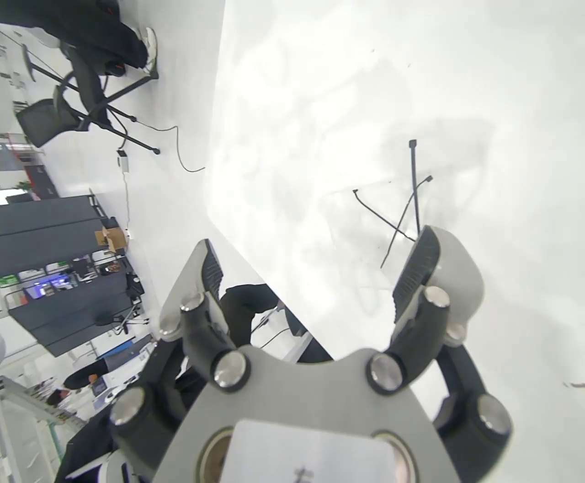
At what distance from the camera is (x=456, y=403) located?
0.067 metres

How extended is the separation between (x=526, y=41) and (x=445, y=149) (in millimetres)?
67

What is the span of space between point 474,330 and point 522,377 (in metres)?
0.046

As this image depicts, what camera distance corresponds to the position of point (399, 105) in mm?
166

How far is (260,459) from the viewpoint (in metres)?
0.043

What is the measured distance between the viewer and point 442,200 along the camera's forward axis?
165mm

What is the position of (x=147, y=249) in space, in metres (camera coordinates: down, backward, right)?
(0.347, -2.919, -2.337)

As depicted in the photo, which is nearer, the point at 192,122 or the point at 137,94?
the point at 192,122

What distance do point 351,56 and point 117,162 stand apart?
11.179ft

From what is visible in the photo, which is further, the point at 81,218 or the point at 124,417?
the point at 81,218

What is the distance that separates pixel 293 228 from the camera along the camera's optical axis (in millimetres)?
272

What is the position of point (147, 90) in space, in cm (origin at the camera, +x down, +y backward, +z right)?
(-114.8, -173.5, -138.1)

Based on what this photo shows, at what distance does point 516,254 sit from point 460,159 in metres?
0.080

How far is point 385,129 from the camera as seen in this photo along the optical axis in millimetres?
176

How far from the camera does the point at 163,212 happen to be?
2265 millimetres

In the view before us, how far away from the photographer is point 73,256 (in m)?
3.121
